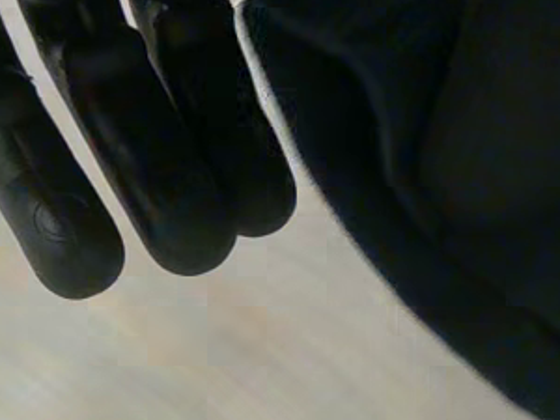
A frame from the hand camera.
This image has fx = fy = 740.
How far off is point (71, 378) from whoever took this picture, in inches? Just the number.
20.0

What distance separates point (346, 338) from the camera, in inches? Just the number.
19.8

Can you estimate how far point (79, 359) is from point (346, 338), in inches? Just the number.
7.4

